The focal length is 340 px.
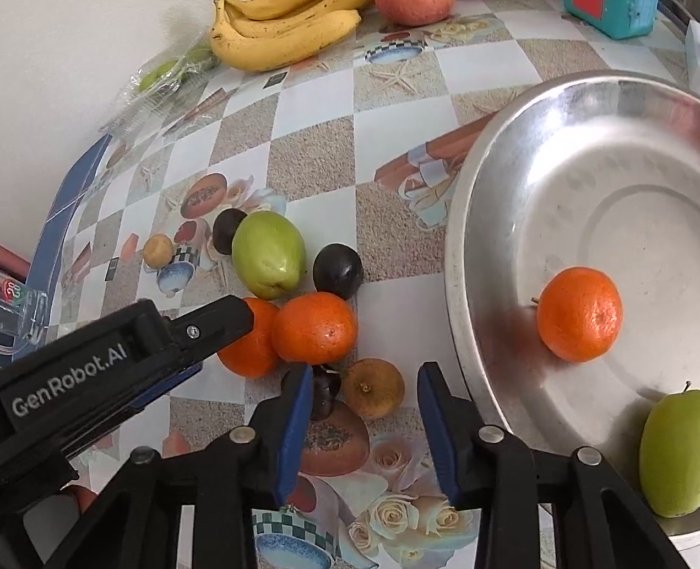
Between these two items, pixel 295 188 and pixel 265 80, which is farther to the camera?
pixel 265 80

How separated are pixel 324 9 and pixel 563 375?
1.179 ft

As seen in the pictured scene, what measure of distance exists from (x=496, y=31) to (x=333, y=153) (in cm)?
17.9

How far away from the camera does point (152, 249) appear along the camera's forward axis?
0.22m

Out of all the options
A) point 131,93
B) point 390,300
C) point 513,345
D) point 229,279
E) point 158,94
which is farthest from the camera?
point 131,93

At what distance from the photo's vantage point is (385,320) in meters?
0.16

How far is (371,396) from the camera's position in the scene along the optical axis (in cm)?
12.9

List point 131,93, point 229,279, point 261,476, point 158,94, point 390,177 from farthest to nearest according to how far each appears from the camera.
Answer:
1. point 131,93
2. point 158,94
3. point 229,279
4. point 390,177
5. point 261,476

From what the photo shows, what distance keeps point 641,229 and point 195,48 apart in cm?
46.1

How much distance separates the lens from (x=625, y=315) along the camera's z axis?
0.12 meters

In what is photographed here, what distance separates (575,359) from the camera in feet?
0.35

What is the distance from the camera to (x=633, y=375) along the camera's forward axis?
10.6cm

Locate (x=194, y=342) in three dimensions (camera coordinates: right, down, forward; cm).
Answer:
(-5.8, 2.1, 11.5)

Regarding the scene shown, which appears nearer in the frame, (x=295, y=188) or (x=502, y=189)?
(x=502, y=189)

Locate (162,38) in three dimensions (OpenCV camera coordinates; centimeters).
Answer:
(-28.4, -36.5, 34.6)

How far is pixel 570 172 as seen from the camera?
0.476 ft

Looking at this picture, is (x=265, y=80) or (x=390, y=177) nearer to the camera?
(x=390, y=177)

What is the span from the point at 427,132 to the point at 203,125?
233 mm

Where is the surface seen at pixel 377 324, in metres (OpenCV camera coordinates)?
(0.013, 0.019, 0.162)

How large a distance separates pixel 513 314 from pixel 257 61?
1.045ft

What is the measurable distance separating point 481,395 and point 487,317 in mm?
32

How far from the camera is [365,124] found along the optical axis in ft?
0.68

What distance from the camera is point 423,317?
155 mm
